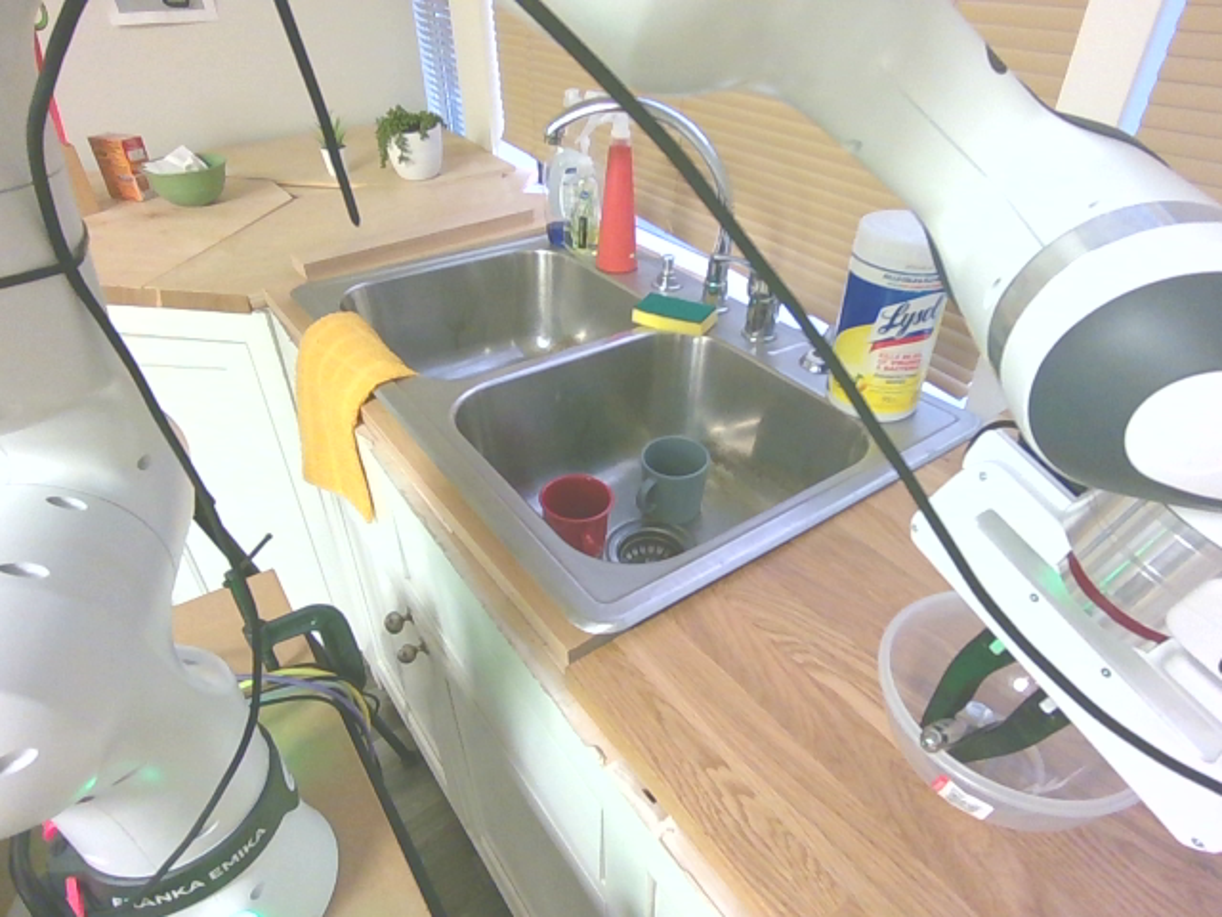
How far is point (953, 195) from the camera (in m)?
0.322
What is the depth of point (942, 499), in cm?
41.4
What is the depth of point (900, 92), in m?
0.290
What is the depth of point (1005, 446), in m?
0.395
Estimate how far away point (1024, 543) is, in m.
0.379
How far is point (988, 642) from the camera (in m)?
0.407
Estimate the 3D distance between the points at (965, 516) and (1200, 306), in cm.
19.9
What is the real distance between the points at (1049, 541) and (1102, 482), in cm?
12.0
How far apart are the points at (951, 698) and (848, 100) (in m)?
0.327
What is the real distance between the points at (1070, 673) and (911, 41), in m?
0.295
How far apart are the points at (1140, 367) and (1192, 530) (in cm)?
10.6
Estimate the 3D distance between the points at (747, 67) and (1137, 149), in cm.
18.9
